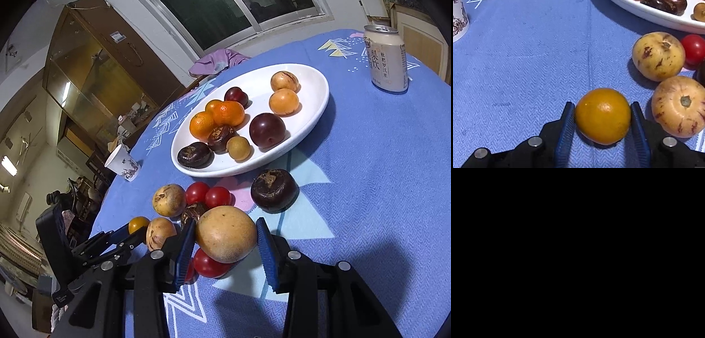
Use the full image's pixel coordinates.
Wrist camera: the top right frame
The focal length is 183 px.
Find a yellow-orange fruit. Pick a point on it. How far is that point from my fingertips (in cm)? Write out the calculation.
Where the fingertips would meet: at (601, 110), depth ≈ 13.1 cm
Yellow-orange fruit: at (602, 116), depth ≈ 10.1 cm
Ahead = object depth - fingertip depth = 10.1 - 13.1 = -3.0 cm
Right of the fingertips ≈ 0.1 cm
Down from the fingertips ≈ -0.4 cm
Straight-line distance = √(ahead² + right² + down²) = √((-3.0)² + 0.1² + (-0.4)²) = 3.0 cm
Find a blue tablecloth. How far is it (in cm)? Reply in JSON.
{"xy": [515, 74], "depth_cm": 15.7}
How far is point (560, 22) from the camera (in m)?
0.21
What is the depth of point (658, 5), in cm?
17.1
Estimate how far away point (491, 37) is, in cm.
19.2
